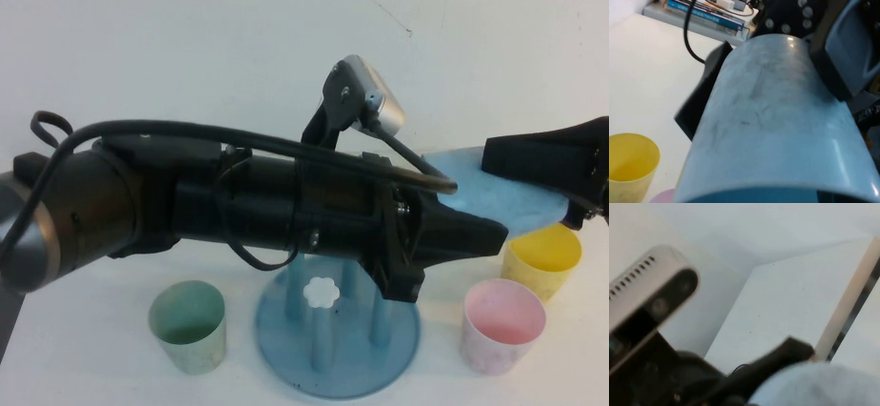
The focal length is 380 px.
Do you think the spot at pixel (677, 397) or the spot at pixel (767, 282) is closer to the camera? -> The spot at pixel (677, 397), by the look of it.
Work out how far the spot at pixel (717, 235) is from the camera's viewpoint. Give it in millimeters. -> Close to 1200 millimetres.
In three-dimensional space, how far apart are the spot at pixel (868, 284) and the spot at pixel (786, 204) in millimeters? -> I get 238 millimetres.
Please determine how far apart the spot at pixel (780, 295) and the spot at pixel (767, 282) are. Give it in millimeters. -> My estimate is 135 millimetres.
